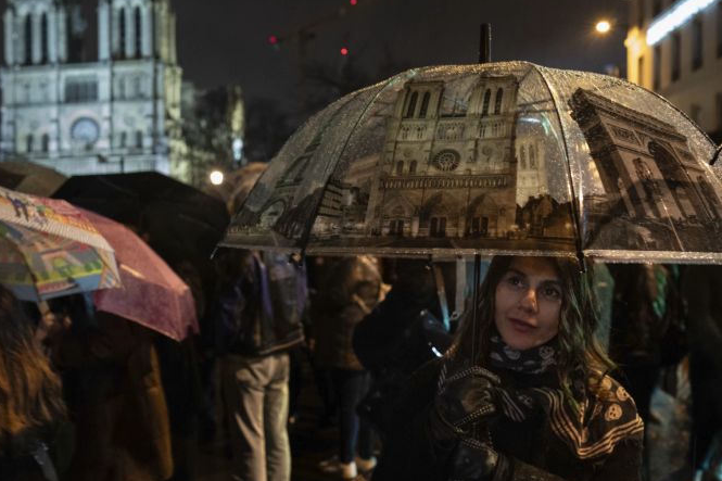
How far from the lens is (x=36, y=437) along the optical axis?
120 inches

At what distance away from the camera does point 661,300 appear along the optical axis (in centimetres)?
556

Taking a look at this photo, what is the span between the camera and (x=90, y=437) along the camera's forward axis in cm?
421

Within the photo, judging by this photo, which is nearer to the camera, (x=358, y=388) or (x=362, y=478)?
(x=362, y=478)

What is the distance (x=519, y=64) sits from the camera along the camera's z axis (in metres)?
2.38

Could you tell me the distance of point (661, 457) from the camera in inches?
314

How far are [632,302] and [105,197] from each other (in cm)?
454

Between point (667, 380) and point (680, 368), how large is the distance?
8.16 ft

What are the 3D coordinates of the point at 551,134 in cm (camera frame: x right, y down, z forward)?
(49, -27, 221)

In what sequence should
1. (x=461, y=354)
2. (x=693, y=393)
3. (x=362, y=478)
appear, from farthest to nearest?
(x=693, y=393) → (x=362, y=478) → (x=461, y=354)

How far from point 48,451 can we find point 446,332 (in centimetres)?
169

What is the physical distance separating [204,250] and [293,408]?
2310mm

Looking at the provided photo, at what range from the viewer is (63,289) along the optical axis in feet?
12.9

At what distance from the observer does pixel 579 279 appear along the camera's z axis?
250 cm

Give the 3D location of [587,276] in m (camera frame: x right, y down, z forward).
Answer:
(0.67, 0.11, 2.54)

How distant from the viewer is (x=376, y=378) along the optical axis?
15.9 ft

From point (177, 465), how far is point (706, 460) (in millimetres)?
4397

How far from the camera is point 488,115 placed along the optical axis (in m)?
2.26

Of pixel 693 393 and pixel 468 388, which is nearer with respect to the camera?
pixel 468 388

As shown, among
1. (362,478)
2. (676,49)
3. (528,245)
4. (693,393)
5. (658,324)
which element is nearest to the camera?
(528,245)

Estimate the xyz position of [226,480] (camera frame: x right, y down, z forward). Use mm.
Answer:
(-1158, 2065, 7302)

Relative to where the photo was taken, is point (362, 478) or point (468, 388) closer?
point (468, 388)

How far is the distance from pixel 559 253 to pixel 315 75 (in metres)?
41.9
